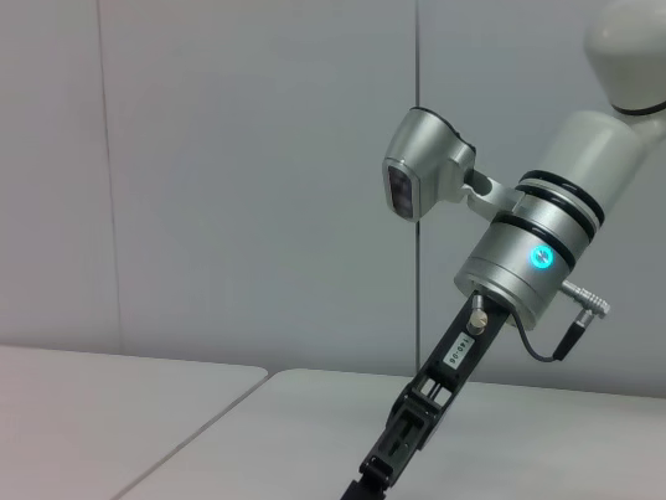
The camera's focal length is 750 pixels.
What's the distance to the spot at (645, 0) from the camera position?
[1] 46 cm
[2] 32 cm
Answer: 1
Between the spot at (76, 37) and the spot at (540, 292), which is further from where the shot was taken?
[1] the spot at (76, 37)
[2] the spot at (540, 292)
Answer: 1
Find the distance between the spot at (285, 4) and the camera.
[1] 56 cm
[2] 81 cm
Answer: 2
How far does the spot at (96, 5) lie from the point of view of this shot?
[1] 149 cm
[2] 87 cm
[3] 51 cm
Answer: 2
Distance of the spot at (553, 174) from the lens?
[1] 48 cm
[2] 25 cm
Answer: 1
